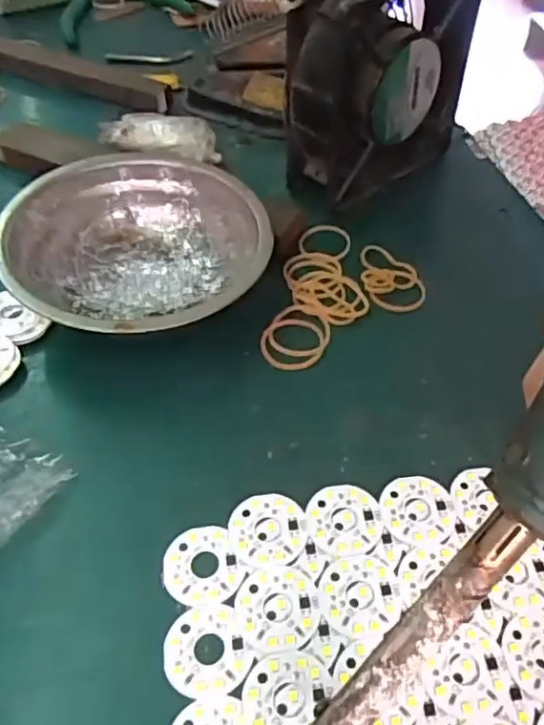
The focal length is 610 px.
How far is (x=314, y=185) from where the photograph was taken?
382mm

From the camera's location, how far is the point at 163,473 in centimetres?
26.4

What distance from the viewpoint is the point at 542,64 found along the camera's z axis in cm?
228.5

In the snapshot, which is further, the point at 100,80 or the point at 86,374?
the point at 100,80

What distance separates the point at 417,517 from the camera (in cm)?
24.6

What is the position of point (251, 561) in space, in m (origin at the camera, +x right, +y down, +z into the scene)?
(-0.007, 0.076, 0.234)

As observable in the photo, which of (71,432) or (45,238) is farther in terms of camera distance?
(45,238)

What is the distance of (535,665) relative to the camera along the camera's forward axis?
20.8cm

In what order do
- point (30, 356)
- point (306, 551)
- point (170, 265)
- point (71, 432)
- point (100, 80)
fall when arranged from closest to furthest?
point (306, 551) → point (71, 432) → point (30, 356) → point (170, 265) → point (100, 80)

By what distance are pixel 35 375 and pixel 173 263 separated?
0.095 meters

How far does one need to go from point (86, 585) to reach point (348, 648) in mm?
99

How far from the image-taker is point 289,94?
343mm

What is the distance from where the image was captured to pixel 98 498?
25.5 cm

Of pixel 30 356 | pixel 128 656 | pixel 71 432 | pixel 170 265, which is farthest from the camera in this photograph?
pixel 170 265

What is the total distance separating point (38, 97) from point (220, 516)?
1.295 ft

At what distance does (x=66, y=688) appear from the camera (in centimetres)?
20.9

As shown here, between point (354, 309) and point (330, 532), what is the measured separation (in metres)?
0.128

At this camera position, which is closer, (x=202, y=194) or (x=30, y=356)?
(x=30, y=356)

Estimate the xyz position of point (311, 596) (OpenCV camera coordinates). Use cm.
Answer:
(1.5, 8.7, 22.5)

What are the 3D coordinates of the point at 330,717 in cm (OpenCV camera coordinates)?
(1.6, 9.9, 16.7)

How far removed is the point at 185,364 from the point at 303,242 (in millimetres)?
112

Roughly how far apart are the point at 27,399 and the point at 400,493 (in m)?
0.173

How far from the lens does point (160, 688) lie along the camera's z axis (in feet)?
0.683
